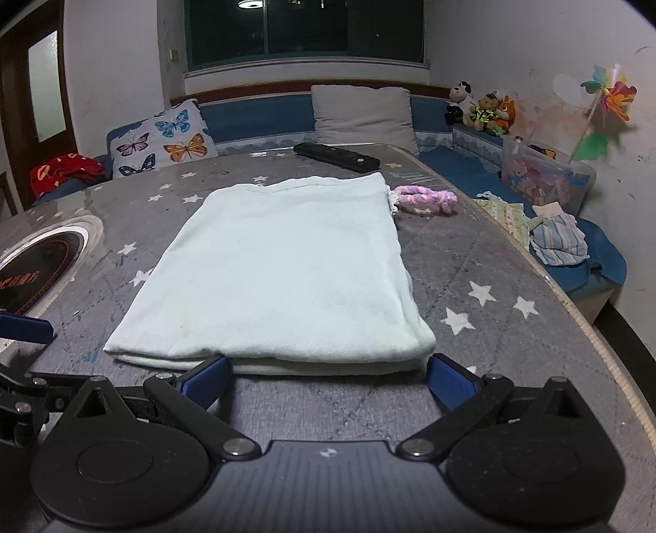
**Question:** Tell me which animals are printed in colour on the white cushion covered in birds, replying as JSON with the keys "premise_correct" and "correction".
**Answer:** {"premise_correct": false, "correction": "The white cushion is printed with butterflies, not birds."}

**Question:** How much distance lies between the star-print table near x=512, y=262 and the point at x=124, y=227, point to point, in cm?
**Answer:** 42.0

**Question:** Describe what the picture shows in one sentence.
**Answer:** Above a dark gripper, a neatly folded pale cloth lies on a table with a grey star-patterned cover, with blue bench seating, cushions and toys around it.

**Question:** I'd like to know which is nearer the camera: the star-print table near x=512, y=262 or the point at x=527, y=299.
**Answer:** point at x=527, y=299

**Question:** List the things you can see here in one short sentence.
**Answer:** A folded pale cloth, a black remote, a purple-pink fuzzy band, a star-print table cover, cushions, blue seating, plush toys, a clear bin, a pinwheel, a window and a door.

**Question:** Do you think the point at x=424, y=30 or the pale green cloth near x=279, y=267 is closer to the camera?
**Answer:** pale green cloth near x=279, y=267

